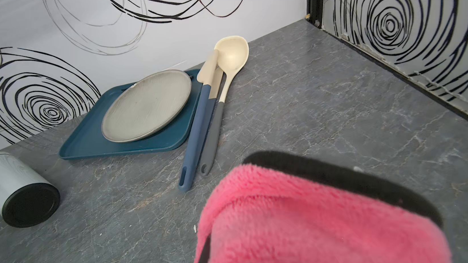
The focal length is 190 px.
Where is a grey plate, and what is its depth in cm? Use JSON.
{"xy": [150, 103], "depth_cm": 41.9}
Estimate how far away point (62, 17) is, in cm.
41.8
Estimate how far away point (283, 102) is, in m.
0.32
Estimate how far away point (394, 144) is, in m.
0.23
